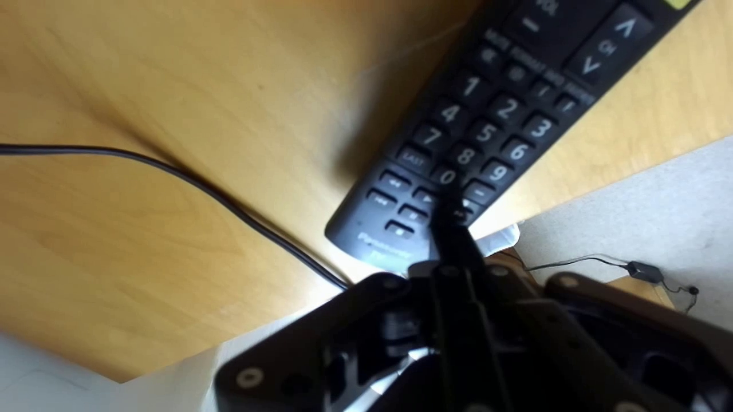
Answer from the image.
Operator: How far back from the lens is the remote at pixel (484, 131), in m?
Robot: 0.137 m.
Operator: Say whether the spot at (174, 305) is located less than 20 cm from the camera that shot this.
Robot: No.
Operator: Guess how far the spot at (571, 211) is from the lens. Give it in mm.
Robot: 1200 mm.
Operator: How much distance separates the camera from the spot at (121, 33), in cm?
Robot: 14.4 cm.
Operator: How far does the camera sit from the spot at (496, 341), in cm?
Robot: 10.7 cm.
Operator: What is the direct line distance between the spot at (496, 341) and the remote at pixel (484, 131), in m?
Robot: 0.067 m.
